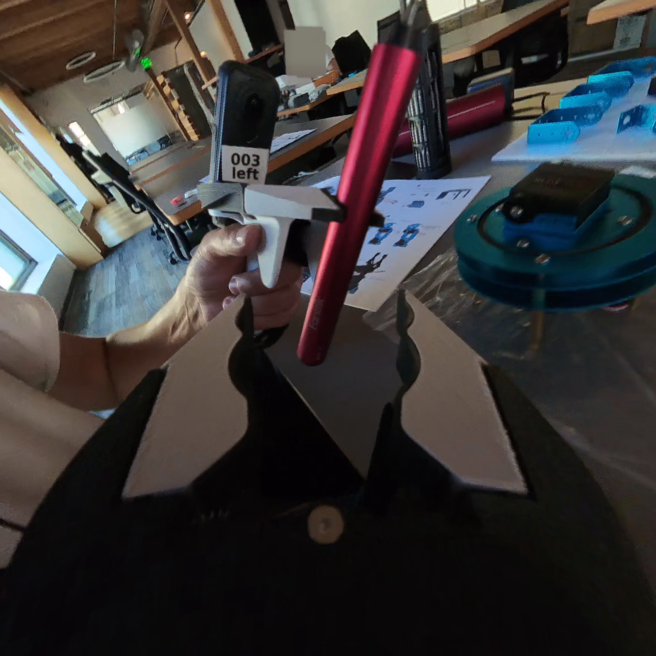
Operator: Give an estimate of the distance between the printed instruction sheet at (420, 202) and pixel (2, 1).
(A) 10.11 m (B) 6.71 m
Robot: B
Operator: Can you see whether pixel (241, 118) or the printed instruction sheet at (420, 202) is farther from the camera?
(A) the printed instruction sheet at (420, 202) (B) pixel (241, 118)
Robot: A
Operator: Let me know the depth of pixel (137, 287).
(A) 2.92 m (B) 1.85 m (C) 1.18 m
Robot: A
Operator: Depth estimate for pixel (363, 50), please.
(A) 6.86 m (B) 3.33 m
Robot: B
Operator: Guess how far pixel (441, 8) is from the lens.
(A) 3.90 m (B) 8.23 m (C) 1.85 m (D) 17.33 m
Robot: A
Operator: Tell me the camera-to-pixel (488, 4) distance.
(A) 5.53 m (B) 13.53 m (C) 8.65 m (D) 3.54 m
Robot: D
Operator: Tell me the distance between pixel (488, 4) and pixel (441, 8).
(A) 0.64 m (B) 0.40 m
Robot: A
